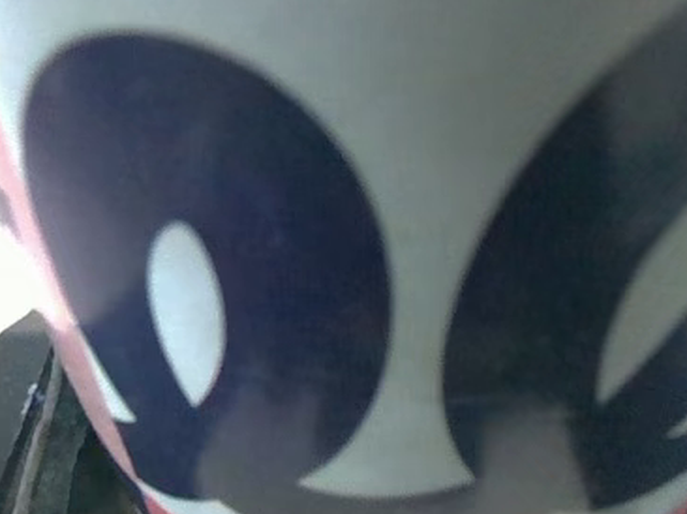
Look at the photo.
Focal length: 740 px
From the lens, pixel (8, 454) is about 6.0 cm away.
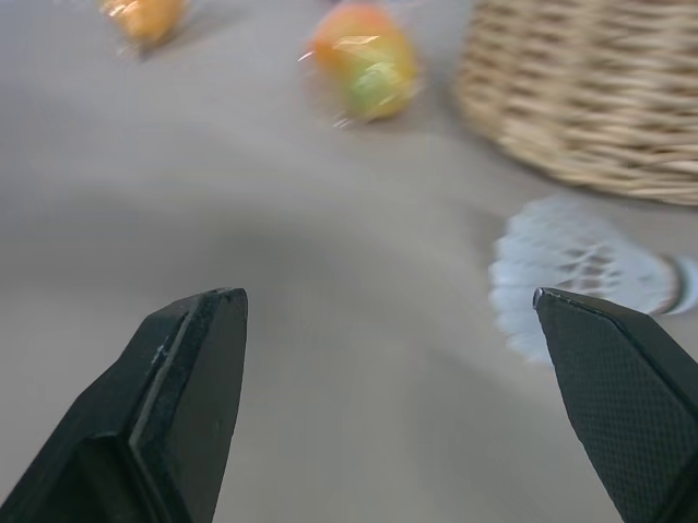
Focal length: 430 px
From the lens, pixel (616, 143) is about 23.8 cm away.
